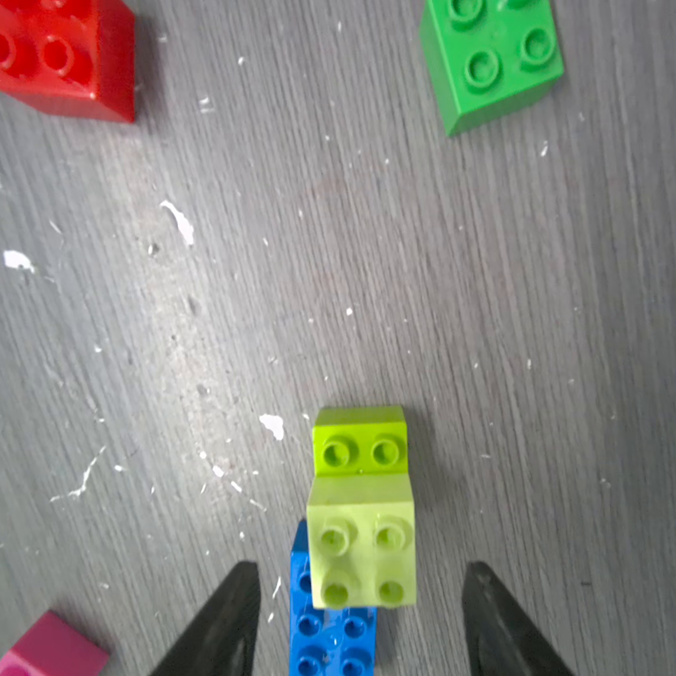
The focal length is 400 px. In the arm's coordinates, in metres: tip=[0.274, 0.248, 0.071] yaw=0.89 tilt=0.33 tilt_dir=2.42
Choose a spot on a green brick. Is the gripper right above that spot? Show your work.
Green brick: at (362, 507)
Going straight down, the gripper lands at: (378, 538)
Gap right in the picture ~ -0.004 m
Gap up in the picture ~ 0.008 m
Picture right, in the arm's axes = (cos(yaw), sin(yaw)) = (cos(0.89), sin(0.89)) = (0.629, 0.777)
Picture up, in the arm's axes = (-sin(yaw), cos(yaw)) = (-0.777, 0.629)
Move = gap right * picture right + gap up * picture up = -0.004 * (0.629, 0.777) + 0.008 * (-0.777, 0.629) = (-0.009, 0.002) m
Target = tip + move = (0.274, 0.248) + (-0.009, 0.002) = (0.265, 0.250) m
Length of the move = sqrt((-0.009)**2 + 0.002**2) = 0.009 m
Lined up (within 0.02 m)? 0.009 < 0.02, so yes
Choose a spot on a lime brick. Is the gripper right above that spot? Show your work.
Lime brick: at (358, 436)
Going straight down, the gripper lands at: (378, 538)
Gap right in the picture ~ -0.006 m
Gap up in the picture ~ 0.021 m
Picture right, in the arm's axes = (cos(yaw), sin(yaw)) = (cos(0.89), sin(0.89)) = (0.629, 0.777)
Picture up, in the arm's axes = (-sin(yaw), cos(yaw)) = (-0.777, 0.629)
Move = gap right * picture right + gap up * picture up = -0.006 * (0.629, 0.777) + 0.021 * (-0.777, 0.629) = (-0.020, 0.009) m
Target = tip + move = (0.274, 0.248) + (-0.020, 0.009) = (0.254, 0.257) m
Length of the move = sqrt((-0.020)**2 + 0.009**2) = 0.022 m
Lined up (within 0.02 m)? 0.022 >= 0.02, so no
